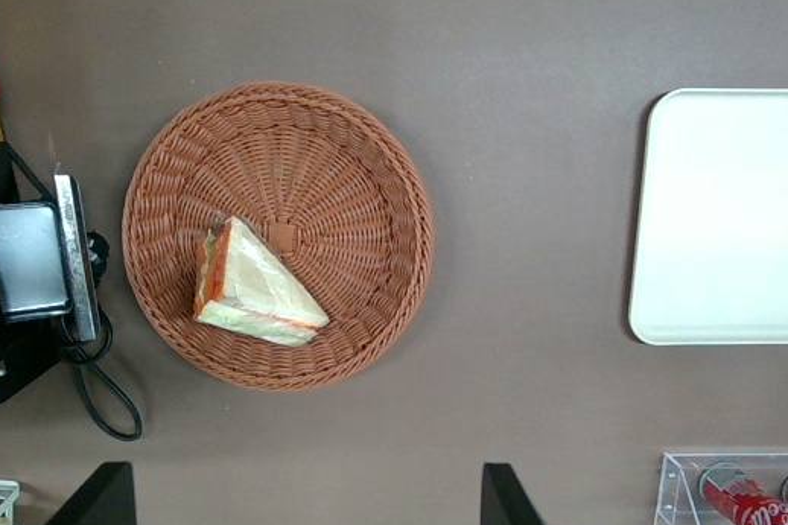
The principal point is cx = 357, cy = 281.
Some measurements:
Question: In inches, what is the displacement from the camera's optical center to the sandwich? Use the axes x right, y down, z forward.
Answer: -3.6, 0.5, 20.0

